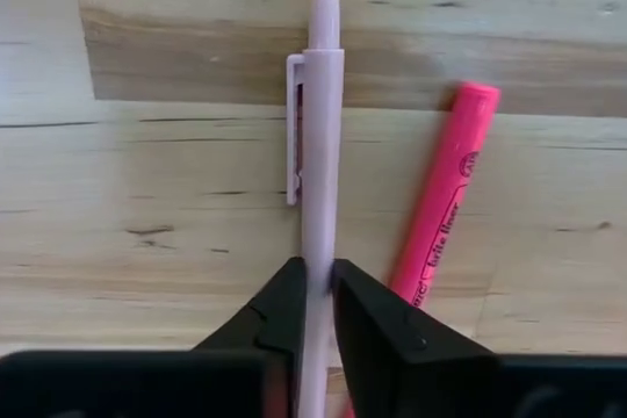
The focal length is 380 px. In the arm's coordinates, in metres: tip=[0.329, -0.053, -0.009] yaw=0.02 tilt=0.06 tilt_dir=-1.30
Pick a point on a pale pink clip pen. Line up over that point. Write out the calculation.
Pale pink clip pen: at (315, 65)
Where the gripper would land: (323, 267)
Error right in the picture ≈ -0.005 m
Error up in the picture ≈ 0.058 m
Picture right, in the arm's axes = (cos(yaw), sin(yaw)) = (cos(0.02), sin(0.02)) = (1.000, 0.020)
Picture up, in the arm's axes = (-sin(yaw), cos(yaw)) = (-0.020, 1.000)
Move = error right × picture right + error up × picture up = -0.005 × (1.000, 0.020) + 0.058 × (-0.020, 1.000) = (-0.006, 0.058) m
New position = tip + move = (0.329, -0.053) + (-0.006, 0.058) = (0.323, 0.005) m
Distance to move = √((-0.006)² + 0.058²) = 0.058 m
Lined up to begin with (within 0.02 m)? 0.058 ≥ 0.02, so no
